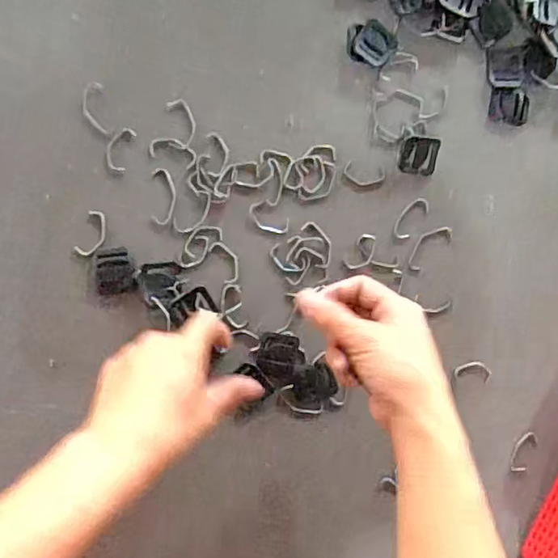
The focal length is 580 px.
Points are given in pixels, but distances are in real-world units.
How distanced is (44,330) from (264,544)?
239 millimetres

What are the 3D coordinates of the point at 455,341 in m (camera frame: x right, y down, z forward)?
(0.147, 0.052, 0.485)

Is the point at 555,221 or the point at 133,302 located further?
the point at 555,221

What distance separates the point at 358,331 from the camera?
368 mm

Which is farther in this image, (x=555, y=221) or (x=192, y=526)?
(x=555, y=221)

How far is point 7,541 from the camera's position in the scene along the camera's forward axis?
27.2cm

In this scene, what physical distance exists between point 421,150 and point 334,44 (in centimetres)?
11.2

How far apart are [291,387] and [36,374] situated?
0.19 metres

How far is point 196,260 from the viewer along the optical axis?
449 millimetres

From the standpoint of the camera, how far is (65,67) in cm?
43.7

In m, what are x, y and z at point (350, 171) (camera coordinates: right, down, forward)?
(0.058, -0.087, 0.470)

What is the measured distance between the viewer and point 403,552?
0.32 metres

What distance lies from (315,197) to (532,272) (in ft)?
0.66

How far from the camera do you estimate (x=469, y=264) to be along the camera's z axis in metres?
0.49

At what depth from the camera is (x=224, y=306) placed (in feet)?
1.48

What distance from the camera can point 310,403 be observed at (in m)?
0.47

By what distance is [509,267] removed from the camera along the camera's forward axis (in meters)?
0.50

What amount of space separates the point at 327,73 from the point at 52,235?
250mm

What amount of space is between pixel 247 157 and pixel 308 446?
0.23m

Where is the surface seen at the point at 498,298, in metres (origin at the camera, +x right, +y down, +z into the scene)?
(0.187, 0.016, 0.496)
